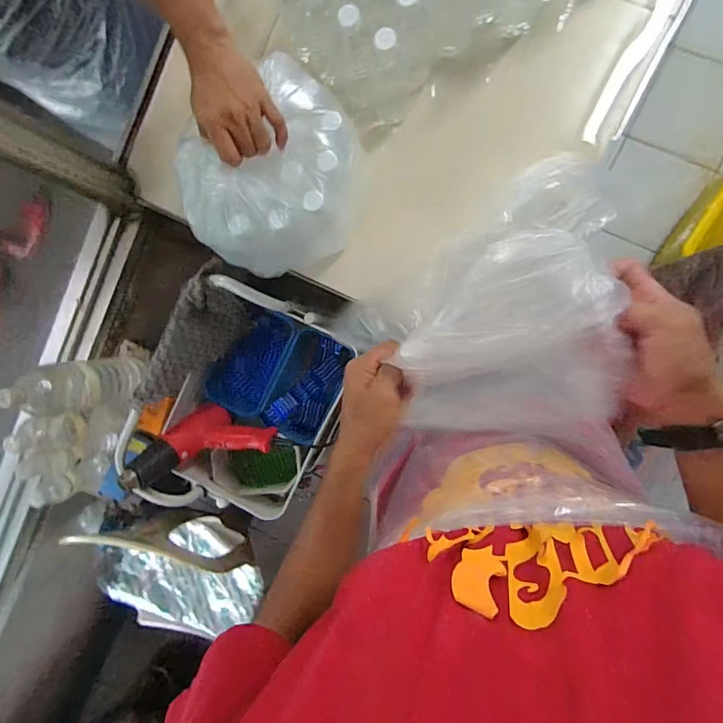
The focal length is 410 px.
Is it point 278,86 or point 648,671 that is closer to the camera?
point 648,671

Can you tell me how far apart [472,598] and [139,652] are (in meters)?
2.078

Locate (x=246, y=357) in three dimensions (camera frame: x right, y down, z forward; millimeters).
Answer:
(-244, -10, 873)

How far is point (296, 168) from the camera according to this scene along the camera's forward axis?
0.544 m

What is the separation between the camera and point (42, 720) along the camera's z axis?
1434 mm

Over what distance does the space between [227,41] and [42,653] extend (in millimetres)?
1785

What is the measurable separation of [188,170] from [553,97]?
0.738 meters

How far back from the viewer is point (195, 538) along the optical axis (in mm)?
1255

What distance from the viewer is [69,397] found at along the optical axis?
2.355ft

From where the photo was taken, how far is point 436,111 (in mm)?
726

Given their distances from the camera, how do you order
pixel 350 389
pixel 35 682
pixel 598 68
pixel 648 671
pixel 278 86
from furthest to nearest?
1. pixel 35 682
2. pixel 598 68
3. pixel 278 86
4. pixel 350 389
5. pixel 648 671

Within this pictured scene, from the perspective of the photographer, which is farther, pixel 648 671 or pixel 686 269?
pixel 686 269

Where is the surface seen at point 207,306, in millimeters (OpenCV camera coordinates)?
(-283, -101, 751)

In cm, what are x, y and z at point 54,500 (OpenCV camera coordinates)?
(-60.1, 27.1, 80.9)

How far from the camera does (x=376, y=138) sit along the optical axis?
0.694m

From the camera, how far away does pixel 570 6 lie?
69.8 cm

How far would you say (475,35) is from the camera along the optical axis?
652mm

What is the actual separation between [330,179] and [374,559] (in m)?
0.461

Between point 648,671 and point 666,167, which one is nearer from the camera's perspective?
point 648,671

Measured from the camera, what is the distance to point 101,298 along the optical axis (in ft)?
2.808

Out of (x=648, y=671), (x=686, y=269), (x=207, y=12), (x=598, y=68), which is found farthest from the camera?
(x=686, y=269)

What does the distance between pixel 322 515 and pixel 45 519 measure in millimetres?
957

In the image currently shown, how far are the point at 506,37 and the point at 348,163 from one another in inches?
14.92
